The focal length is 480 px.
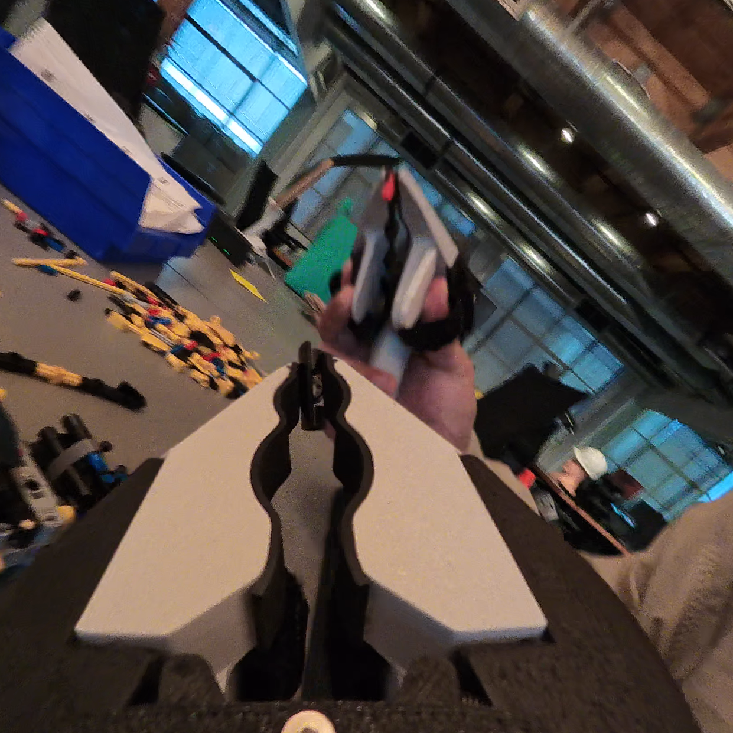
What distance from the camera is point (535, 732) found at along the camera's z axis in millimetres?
49

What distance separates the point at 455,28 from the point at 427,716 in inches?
233.01

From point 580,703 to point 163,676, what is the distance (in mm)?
51

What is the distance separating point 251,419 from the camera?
10.3 cm

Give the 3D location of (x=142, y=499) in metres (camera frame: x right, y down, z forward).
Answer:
(-0.040, 0.024, 0.079)

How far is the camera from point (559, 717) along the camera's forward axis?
0.177 ft

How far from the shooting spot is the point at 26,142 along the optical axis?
43.6 cm

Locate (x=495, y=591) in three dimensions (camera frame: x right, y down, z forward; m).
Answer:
(0.019, 0.034, 0.069)

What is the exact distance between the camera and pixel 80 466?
19.4cm

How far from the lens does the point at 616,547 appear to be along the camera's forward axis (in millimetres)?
3244

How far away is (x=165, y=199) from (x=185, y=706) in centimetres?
62.6

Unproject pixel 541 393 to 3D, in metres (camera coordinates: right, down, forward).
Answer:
(0.475, 0.090, 1.379)

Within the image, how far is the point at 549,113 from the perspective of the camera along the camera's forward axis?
16.417 ft

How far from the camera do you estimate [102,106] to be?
0.59 m

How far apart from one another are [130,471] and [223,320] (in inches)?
15.98

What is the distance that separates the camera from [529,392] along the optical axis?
4.715ft
